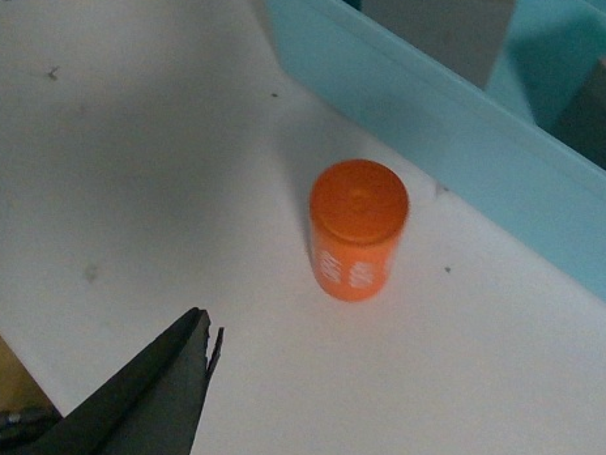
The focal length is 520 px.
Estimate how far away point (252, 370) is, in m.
0.277
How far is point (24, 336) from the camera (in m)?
0.276
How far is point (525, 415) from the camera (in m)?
0.276
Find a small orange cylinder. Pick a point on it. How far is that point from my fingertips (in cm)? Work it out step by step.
Where the fingertips would meet: at (398, 312), depth ≈ 10.0 cm
Small orange cylinder: at (358, 196), depth ≈ 23.8 cm
Forward = object depth - fingertip depth = 23.8 - 10.0 = 13.8 cm
Right of the fingertips ≈ -0.7 cm
Down from the fingertips ≈ -2.2 cm
Distance = √(forward² + right² + down²) = √(13.8² + (-0.7)² + (-2.2)²) = 14.0 cm
